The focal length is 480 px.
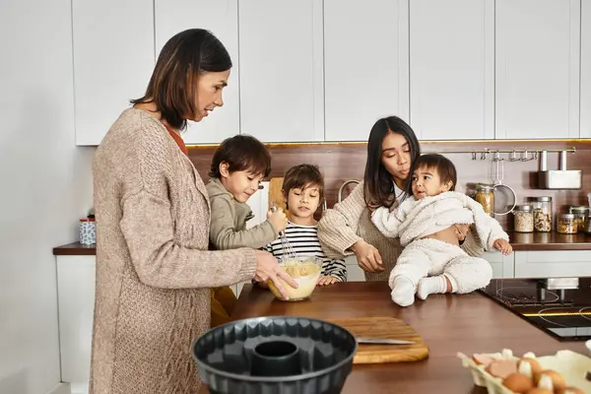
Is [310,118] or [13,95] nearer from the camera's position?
[13,95]

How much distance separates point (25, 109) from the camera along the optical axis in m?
2.30

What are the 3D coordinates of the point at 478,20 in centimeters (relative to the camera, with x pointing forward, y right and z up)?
(283, 108, 104)

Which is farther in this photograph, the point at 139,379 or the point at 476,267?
the point at 476,267

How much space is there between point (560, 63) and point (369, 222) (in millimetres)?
1825

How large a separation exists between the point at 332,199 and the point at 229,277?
2.17 metres

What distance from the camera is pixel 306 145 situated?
10.2 feet

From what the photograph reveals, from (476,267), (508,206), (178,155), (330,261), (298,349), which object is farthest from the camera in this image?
(508,206)

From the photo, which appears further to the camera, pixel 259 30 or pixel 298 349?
pixel 259 30

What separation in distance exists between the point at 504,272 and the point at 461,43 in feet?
4.41

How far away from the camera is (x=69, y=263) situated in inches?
102

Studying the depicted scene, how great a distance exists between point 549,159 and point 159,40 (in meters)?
2.59

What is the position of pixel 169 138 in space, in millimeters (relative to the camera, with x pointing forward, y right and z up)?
(1095, -287, 134)

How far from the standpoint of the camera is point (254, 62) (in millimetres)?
2838

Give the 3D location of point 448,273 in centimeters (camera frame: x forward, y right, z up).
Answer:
(133, 43, -21)

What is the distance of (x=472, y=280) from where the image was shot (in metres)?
1.30

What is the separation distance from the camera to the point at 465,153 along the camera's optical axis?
3146 mm

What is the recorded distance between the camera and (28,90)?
2.33m

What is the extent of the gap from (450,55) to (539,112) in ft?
2.09

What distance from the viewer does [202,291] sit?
1.24 m

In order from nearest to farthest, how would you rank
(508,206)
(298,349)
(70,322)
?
(298,349) < (70,322) < (508,206)

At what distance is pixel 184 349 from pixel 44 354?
67.3 inches

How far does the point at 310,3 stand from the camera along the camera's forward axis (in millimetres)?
2818
